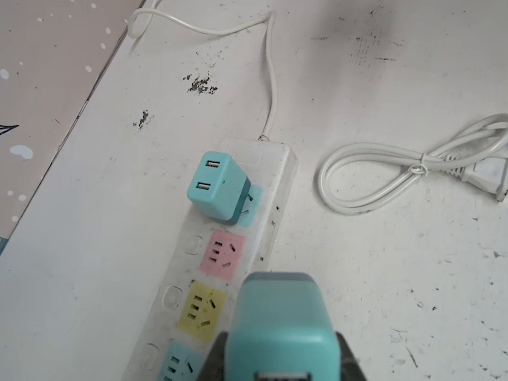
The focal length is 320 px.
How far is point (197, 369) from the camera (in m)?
0.225
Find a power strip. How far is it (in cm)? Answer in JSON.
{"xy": [220, 252], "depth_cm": 26.0}
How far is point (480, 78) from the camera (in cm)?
27.5
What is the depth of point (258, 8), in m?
0.441
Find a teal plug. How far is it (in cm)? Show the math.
Position in the image: (282, 349)
Opposite edges: (225, 363), (340, 363)
Apparent size = 340 - 225 = 115 px
Real size: about 2.6 cm
Distance from the camera = focal length * real size / apparent size = 320 * 2.6 / 115 = 7.2 cm
